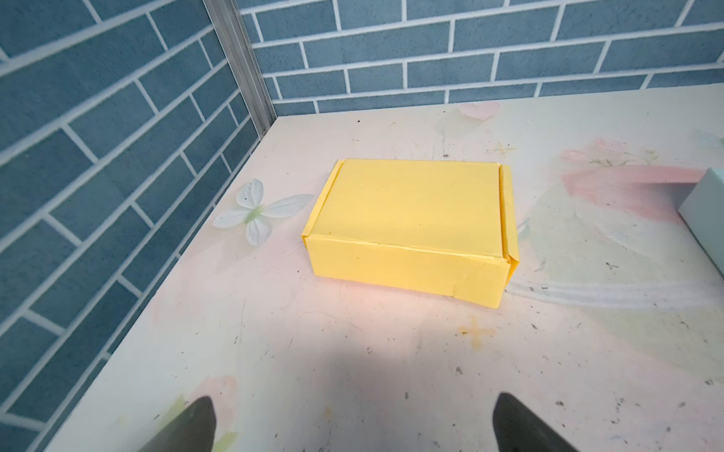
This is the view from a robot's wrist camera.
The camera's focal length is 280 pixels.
The point at 547,6 vs the point at 438,357, which is nearer the lens? The point at 438,357
What's the depth to the point at 670,414? (Unit: m) Roughly 0.156 metres
Please compute the straight-line distance between the point at 598,1 and the point at 438,357. (Unit: m) Roughly 0.435 metres
What's the range from the camera to the point at 537,403? (Unit: m) Roughly 0.167 metres
Camera distance of the point at 598,1? (Unit: m) Roughly 0.361 metres
What depth would a depth sensor at the camera report for the point at 112,310? (Unit: m) Roughly 0.282 metres
How far away does the point at 444,393 sit from the point where this was shot? (Unit: m) Roughly 0.176 metres
